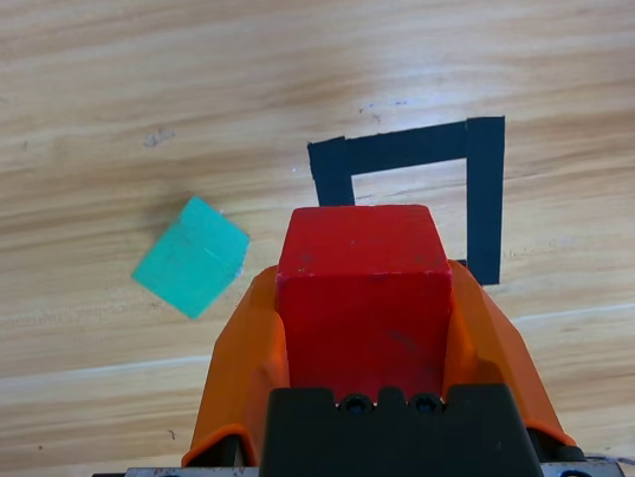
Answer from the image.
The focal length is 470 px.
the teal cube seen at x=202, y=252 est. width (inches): 1.6
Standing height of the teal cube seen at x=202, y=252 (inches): 1.6
